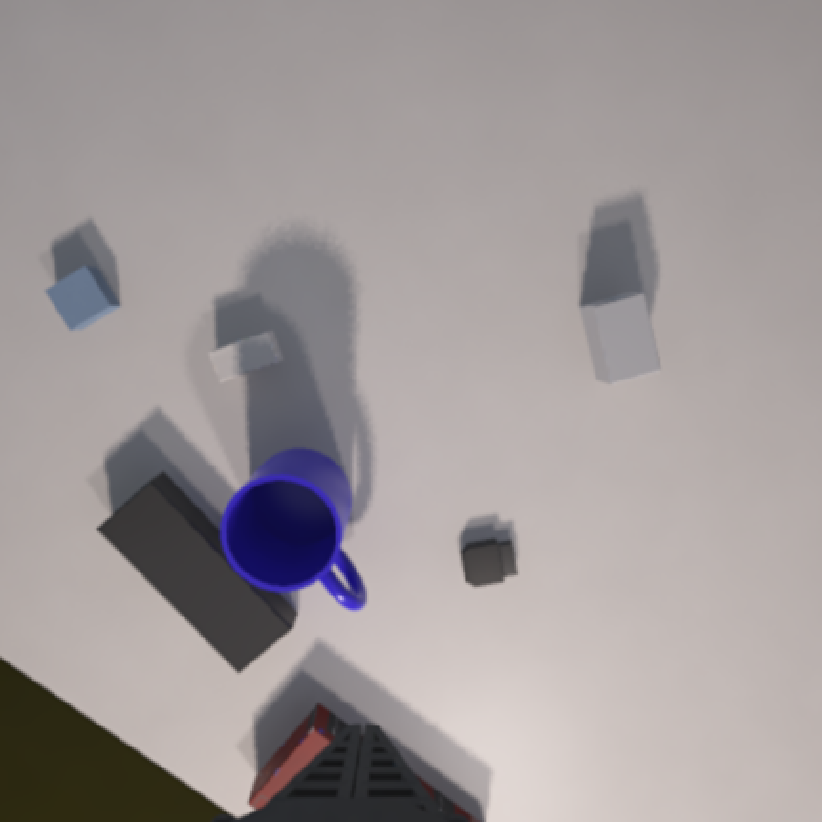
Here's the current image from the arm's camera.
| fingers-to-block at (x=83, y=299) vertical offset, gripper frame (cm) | up 9.8 |
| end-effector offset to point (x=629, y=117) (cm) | right 14.0, up 20.2, forward 32.7 |
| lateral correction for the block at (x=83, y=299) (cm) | left 18.2 |
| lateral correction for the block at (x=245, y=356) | left |
